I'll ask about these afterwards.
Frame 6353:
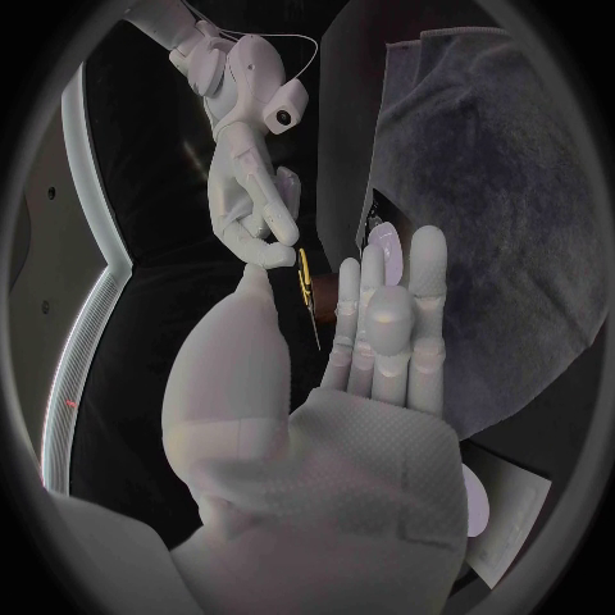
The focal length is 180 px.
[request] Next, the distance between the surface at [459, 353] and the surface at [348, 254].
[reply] About 12.2 in.
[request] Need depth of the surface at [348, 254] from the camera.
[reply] About 15.9 in.
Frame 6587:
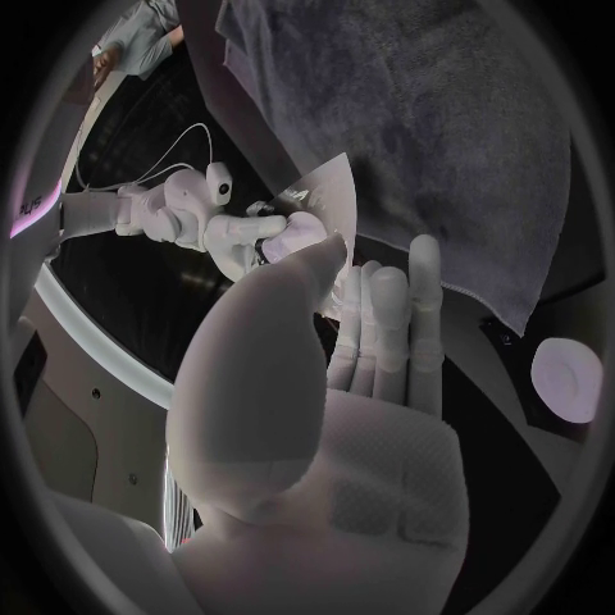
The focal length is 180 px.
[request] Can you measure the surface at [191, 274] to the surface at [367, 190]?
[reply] About 48.3 in.
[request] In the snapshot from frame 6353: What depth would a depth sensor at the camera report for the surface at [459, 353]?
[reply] About 5.3 in.
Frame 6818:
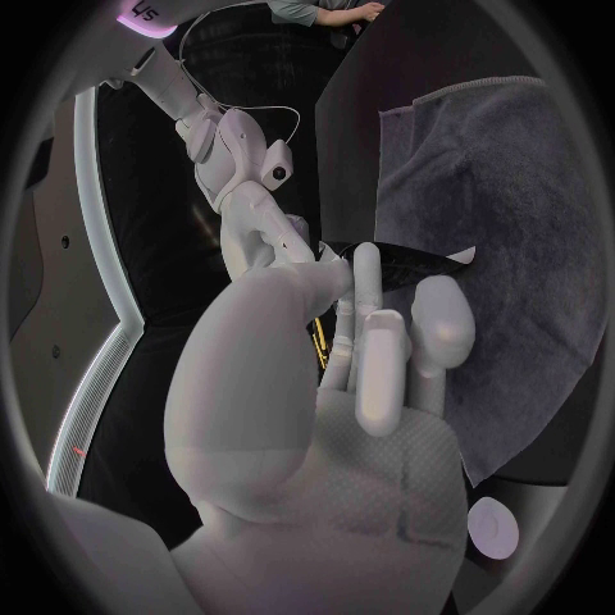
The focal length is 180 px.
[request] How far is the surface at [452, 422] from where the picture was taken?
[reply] About 6.0 in.
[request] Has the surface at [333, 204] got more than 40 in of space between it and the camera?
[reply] No.
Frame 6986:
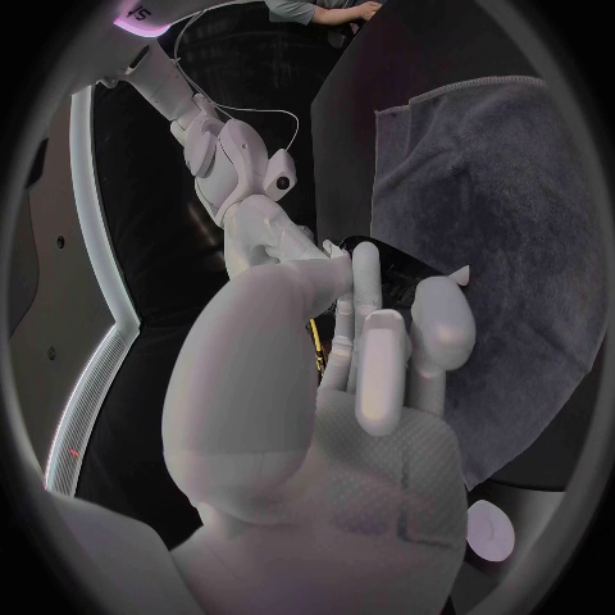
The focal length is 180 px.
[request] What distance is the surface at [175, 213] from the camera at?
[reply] About 34.8 in.
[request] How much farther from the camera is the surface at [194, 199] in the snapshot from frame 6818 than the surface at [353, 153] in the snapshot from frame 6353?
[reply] 23.3 in.
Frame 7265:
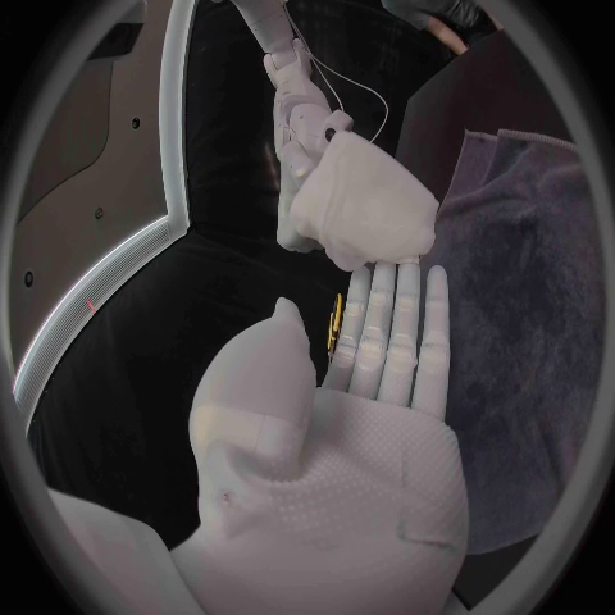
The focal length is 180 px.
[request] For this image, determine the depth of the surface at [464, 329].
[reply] About 5.5 in.
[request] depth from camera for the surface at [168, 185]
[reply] About 40.6 in.
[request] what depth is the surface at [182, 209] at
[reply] About 49.0 in.
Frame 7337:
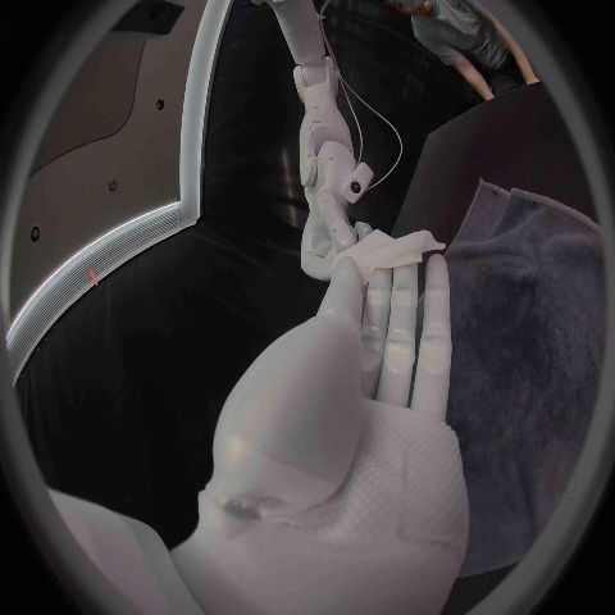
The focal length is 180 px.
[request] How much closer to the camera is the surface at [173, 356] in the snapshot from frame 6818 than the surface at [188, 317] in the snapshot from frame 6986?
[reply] 8.3 in.
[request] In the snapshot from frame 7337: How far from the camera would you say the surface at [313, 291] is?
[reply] About 50.1 in.
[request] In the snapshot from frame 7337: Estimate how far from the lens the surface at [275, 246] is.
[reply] About 52.4 in.
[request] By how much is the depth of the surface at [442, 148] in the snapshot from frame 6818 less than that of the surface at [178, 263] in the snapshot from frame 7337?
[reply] 37.9 in.
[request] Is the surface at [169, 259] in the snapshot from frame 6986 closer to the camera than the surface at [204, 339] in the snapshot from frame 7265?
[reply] No.
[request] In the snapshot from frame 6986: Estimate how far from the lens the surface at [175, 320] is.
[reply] About 46.8 in.
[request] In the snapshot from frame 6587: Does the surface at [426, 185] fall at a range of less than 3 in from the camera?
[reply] No.
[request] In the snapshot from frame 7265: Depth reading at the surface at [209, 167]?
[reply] About 43.0 in.
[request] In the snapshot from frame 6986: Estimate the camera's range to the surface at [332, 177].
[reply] About 16.4 in.
